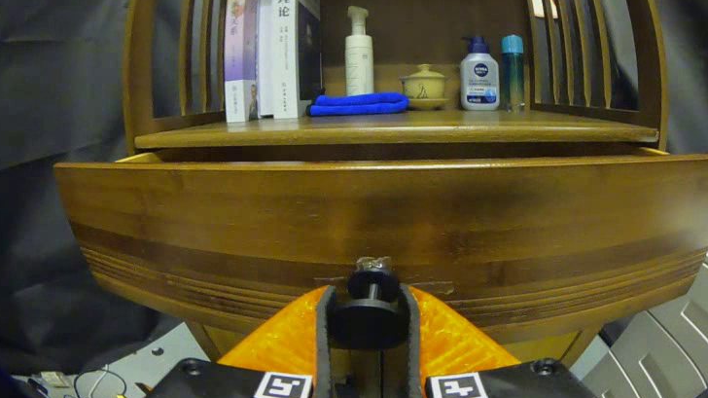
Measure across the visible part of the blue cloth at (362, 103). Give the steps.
Real span ≈ 13.5 cm
Opposite edges: (310, 106), (407, 102)
Span in pixels = sqrt((407 - 310)^2 + (106 - 102)^2) = 97 px
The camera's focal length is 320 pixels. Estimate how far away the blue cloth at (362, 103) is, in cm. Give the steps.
Depth = focal length * real span / span in pixels = 320 * 13.5 / 97 = 44.5 cm
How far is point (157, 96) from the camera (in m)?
0.745
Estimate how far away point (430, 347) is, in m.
0.087
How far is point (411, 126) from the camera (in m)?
0.254
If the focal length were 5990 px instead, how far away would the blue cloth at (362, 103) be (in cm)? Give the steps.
Depth = focal length * real span / span in pixels = 5990 * 13.5 / 97 = 833.7 cm
